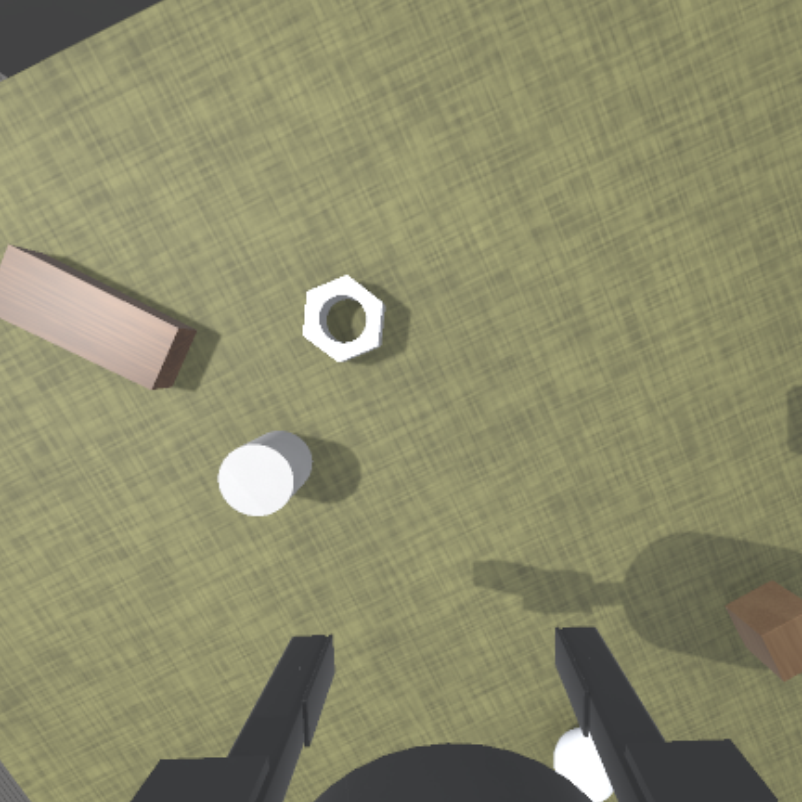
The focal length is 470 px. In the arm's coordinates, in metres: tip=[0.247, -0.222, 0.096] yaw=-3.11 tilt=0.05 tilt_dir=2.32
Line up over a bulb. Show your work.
Bulb: at (582, 765)
Spot straight below the gripper: (435, 536)
Offset right in the image ~ 0.068 m
Offset up in the image ~ -0.110 m
Image right, in the arm's axes = (cos(yaw), sin(yaw)) = (cos(-3.11), sin(-3.11)) = (-1.000, -0.032)
Image up, in the arm's axes = (-sin(yaw), cos(yaw)) = (0.032, -1.000)
Move = offset right * image right + offset up * image up = 0.068 * (-1.000, -0.032) + (-0.110) * (0.032, -1.000) = (-0.072, 0.108) m
Goal = tip + move = (0.247, -0.222) + (-0.072, 0.108) = (0.175, -0.114) m
Distance to move = sqrt((-0.072)**2 + 0.108**2) = 0.130 m
Lined up to begin with (within 0.02 m)? 0.130 >= 0.02, so no
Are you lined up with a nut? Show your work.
Nut: at (323, 307)
Spot straight below the gripper: (435, 536)
Offset right in the image ~ -0.046 m
Offset up in the image ~ 0.111 m
Image right, in the arm's axes = (cos(yaw), sin(yaw)) = (cos(-3.11), sin(-3.11)) = (-1.000, -0.032)
Image up, in the arm's axes = (-sin(yaw), cos(yaw)) = (0.032, -1.000)
Move = offset right * image right + offset up * image up = -0.046 * (-1.000, -0.032) + 0.111 * (0.032, -1.000) = (0.050, -0.110) m
Goal = tip + move = (0.247, -0.222) + (0.050, -0.110) = (0.297, -0.332) m
Distance to move = sqrt(0.050**2 + (-0.110)**2) = 0.121 m
Lined up (within 0.02 m)? 0.121 >= 0.02, so no
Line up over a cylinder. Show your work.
Cylinder: at (264, 472)
Spot straight below the gripper: (435, 536)
Offset right in the image ~ -0.070 m
Offset up in the image ~ 0.044 m
Image right, in the arm's axes = (cos(yaw), sin(yaw)) = (cos(-3.11), sin(-3.11)) = (-1.000, -0.032)
Image up, in the arm's axes = (-sin(yaw), cos(yaw)) = (0.032, -1.000)
Move = offset right * image right + offset up * image up = -0.070 * (-1.000, -0.032) + 0.044 * (0.032, -1.000) = (0.071, -0.042) m
Goal = tip + move = (0.247, -0.222) + (0.071, -0.042) = (0.318, -0.264) m
Distance to move = sqrt(0.071**2 + (-0.042)**2) = 0.082 m
Lined up to begin with (within 0.02 m)? 0.082 >= 0.02, so no
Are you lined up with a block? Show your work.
Block: at (780, 630)
Spot straight below the gripper: (435, 536)
Offset right in the image ~ 0.161 m
Offset up in the image ~ -0.043 m
Image right, in the arm's axes = (cos(yaw), sin(yaw)) = (cos(-3.11), sin(-3.11)) = (-1.000, -0.032)
Image up, in the arm's axes = (-sin(yaw), cos(yaw)) = (0.032, -1.000)
Move = offset right * image right + offset up * image up = 0.161 * (-1.000, -0.032) + (-0.043) * (0.032, -1.000) = (-0.162, 0.038) m
Goal = tip + move = (0.247, -0.222) + (-0.162, 0.038) = (0.085, -0.184) m
Distance to move = sqrt((-0.162)**2 + 0.038**2) = 0.166 m
Lined up (within 0.02 m)? 0.166 >= 0.02, so no
